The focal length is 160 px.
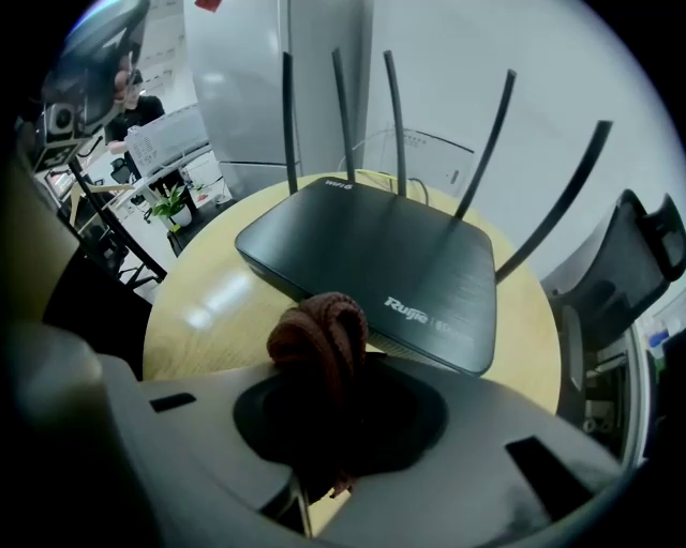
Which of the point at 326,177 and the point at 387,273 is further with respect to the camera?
the point at 326,177

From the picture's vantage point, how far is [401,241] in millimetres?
149

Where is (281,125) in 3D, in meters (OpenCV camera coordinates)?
(-0.180, -0.421, 0.357)

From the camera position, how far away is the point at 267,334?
0.449ft

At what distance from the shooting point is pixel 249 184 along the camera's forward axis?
1.934 ft

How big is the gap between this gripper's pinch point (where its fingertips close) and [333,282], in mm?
47

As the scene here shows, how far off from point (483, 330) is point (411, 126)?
2.061 feet

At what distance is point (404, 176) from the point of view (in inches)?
7.42

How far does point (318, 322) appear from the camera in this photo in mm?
88

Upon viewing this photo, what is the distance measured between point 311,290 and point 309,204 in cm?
11.3

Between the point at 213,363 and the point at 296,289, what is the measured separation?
11.3 cm

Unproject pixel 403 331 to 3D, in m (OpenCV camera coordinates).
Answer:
(0.040, 0.041, 0.101)

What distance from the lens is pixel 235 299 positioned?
0.156 m

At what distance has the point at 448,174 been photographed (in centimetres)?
42.7

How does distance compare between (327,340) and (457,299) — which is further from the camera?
(457,299)

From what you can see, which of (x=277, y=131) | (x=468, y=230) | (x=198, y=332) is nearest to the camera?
(x=198, y=332)

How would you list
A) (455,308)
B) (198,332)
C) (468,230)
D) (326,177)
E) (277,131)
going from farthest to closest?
(277,131)
(326,177)
(468,230)
(198,332)
(455,308)

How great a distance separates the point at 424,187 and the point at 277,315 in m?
0.330

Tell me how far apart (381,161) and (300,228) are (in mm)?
607

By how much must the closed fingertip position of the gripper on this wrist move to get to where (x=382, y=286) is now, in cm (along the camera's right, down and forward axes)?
(3.6, -4.1, 1.4)

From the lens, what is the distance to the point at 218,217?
0.242 meters

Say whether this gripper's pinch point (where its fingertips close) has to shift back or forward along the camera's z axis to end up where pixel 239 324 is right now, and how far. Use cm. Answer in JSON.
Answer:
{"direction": "forward", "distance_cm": 3.4}

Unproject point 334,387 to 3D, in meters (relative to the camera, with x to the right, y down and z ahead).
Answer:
(-0.005, 0.068, 0.080)

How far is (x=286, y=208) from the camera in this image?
0.581 feet

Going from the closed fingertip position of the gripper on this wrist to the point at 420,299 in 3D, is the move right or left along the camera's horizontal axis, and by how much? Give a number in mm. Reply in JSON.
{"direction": "right", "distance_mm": 65}

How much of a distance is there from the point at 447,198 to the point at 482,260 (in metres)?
0.233

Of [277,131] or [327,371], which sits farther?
[277,131]
